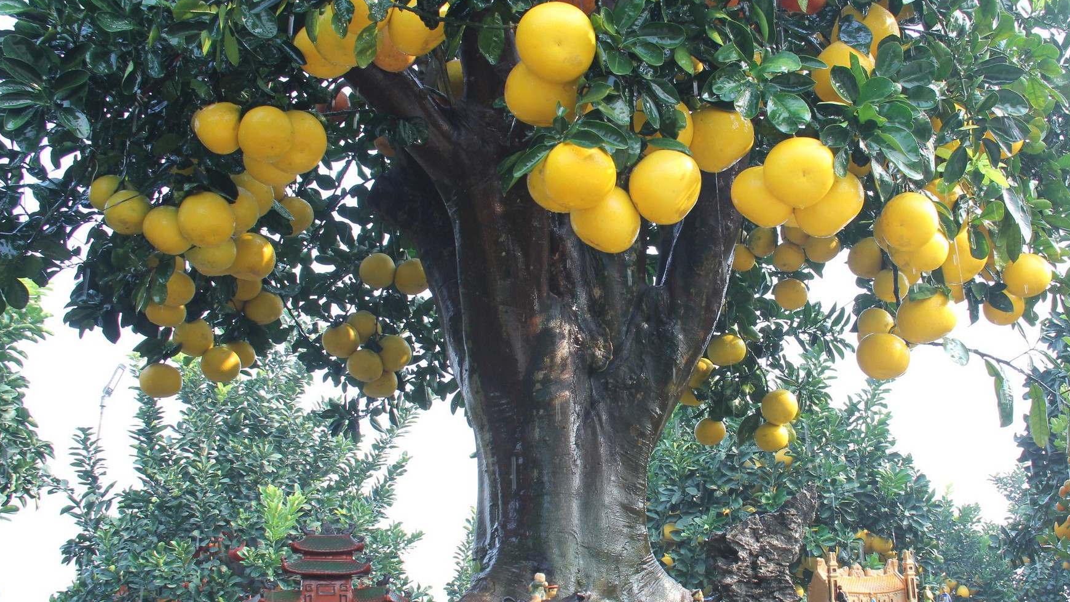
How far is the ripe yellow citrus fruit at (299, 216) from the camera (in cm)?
370.3
